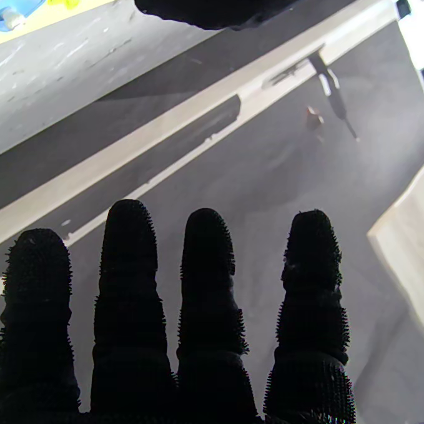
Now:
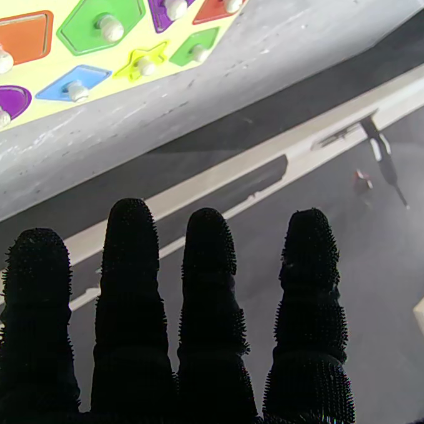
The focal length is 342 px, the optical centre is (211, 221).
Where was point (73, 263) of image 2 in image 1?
[37, 218]
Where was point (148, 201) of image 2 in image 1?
[105, 150]
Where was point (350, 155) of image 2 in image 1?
[300, 91]
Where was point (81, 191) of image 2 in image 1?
[34, 144]
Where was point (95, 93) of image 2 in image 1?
[32, 22]
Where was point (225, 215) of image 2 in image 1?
[184, 158]
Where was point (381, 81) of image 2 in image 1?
[326, 15]
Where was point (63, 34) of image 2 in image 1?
out of view
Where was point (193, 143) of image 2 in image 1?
[144, 88]
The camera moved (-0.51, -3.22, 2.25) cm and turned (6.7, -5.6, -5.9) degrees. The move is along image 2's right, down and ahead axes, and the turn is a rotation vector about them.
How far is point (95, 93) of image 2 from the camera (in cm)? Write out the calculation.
Same point in image 1: (32, 22)
Lens distortion: small
Without the rotation = (32, 22) rotated by (-6.7, 5.6, 5.9) degrees = (99, 65)
Shift in y = 65 - 93 = -28 px
Pixels from centre = 65 - 221 = -156 px
Depth = (focal length * move down - pixels from centre * move ahead) / shift = (342 * (-3.22) - (-156) * 2.25) / (-28) = (-1101.24 - (-351)) / (-28) = -750.24 / (-28) = 26.8 cm
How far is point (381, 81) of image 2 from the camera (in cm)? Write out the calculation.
Same point in image 1: (326, 15)
Lens distortion: small
Without the rotation = (326, 15) rotated by (-6.7, 5.6, 5.9) degrees = (375, 73)
Shift in y = 73 - 81 = -8 px, too small to triangulate
Depth ~ 86.6 cm
